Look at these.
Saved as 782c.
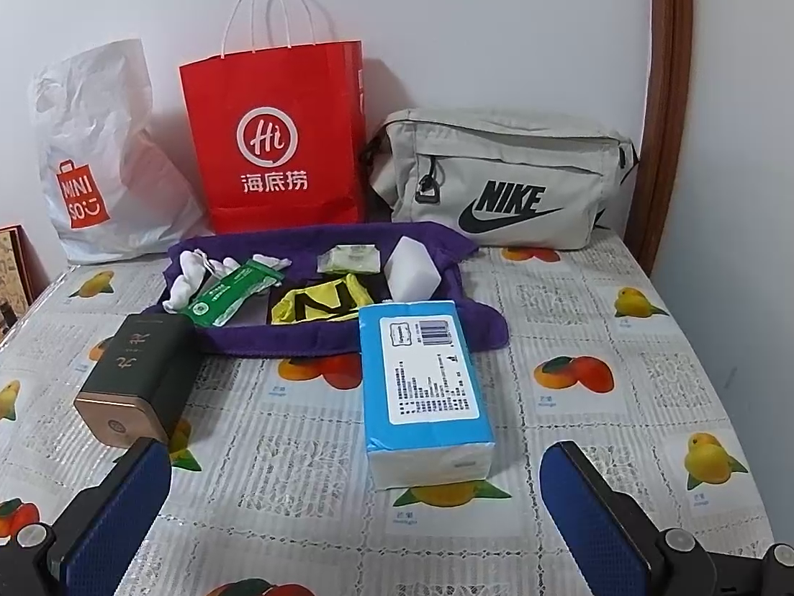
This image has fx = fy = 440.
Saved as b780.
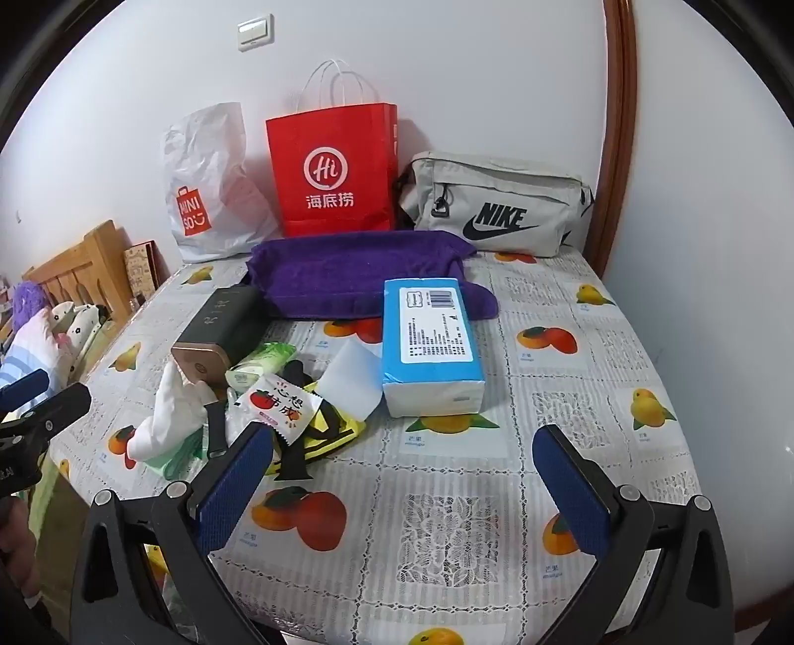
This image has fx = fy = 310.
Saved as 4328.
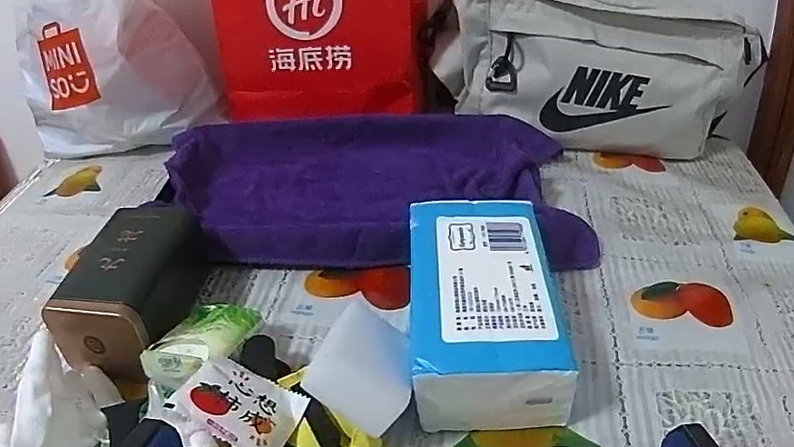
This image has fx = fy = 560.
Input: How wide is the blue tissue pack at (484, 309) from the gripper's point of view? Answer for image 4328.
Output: About 8.7 centimeters
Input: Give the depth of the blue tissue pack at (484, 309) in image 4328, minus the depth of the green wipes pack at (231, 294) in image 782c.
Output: -16.4 centimeters
